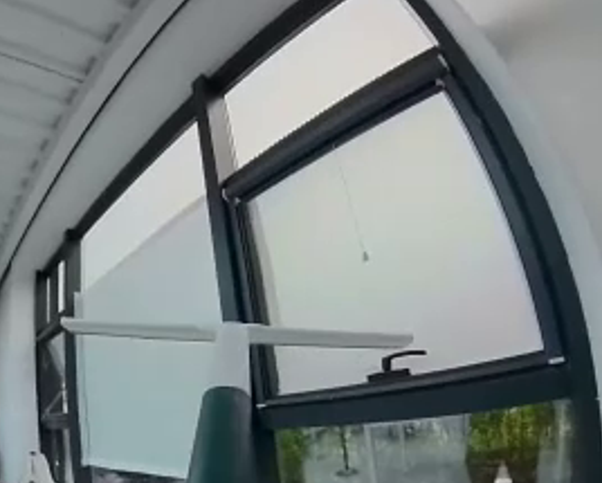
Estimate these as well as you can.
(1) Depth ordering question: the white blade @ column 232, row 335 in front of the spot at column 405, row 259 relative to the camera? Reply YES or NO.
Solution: YES
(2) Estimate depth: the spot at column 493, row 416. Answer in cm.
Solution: about 73.9 cm
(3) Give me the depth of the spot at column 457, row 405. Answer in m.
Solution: about 0.724 m
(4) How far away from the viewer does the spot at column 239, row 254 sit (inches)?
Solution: about 47.0 in
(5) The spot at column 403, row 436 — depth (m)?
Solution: about 0.825 m
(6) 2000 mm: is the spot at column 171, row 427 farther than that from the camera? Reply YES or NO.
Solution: NO
